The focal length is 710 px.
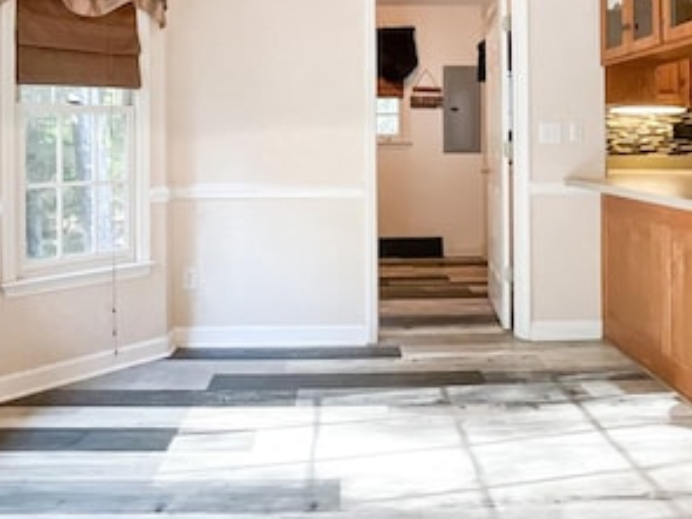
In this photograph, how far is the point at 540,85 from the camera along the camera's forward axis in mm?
3877

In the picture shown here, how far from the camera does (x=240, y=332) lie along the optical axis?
407cm

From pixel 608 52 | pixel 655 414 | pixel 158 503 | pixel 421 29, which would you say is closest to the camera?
pixel 158 503

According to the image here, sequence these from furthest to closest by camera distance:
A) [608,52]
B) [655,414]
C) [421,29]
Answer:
[421,29] > [608,52] > [655,414]

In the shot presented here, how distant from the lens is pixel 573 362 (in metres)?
3.69

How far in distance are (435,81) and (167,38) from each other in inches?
135

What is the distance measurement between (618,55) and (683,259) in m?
1.20

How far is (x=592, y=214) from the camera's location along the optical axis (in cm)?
400

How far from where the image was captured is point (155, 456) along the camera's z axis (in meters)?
2.70

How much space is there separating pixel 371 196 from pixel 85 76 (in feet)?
5.31

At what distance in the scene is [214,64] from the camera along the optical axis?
381cm

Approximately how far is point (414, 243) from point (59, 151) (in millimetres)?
4014

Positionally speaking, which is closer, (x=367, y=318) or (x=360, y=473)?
(x=360, y=473)

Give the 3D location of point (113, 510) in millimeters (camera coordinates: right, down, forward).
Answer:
(-706, 742, 2328)

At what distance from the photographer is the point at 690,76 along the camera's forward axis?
4.32m

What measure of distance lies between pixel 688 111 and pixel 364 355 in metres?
2.84

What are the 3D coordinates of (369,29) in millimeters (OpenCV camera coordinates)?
(132, -1293, 3807)

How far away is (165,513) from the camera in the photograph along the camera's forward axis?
91.1 inches

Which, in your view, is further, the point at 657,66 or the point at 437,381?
the point at 657,66

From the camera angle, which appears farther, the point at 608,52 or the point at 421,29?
the point at 421,29

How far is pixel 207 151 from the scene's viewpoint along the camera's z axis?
3.91 metres

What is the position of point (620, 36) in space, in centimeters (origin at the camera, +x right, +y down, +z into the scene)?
(144, -117, 356)

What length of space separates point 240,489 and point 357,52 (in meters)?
2.36
